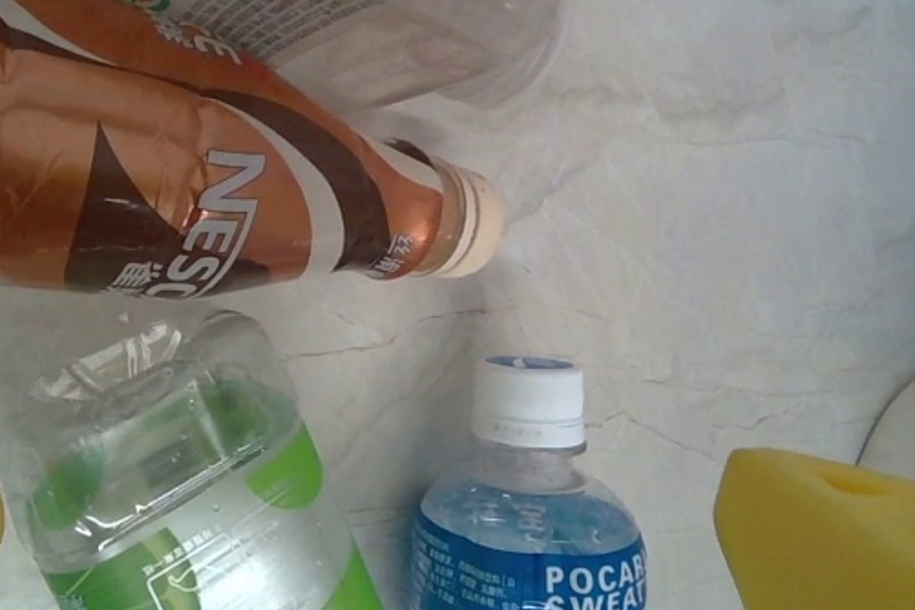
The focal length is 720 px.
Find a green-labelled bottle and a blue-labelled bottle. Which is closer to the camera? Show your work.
Green-labelled bottle: at (189, 501), depth ≈ 12.8 cm
Blue-labelled bottle: at (532, 556), depth ≈ 17.4 cm
Compare the depths: 12.8 < 17.4
Closer: green-labelled bottle
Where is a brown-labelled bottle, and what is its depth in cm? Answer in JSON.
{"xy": [143, 179], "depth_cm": 12.1}
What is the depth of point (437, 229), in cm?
18.2
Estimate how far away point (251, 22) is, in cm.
15.5
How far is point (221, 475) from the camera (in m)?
0.131
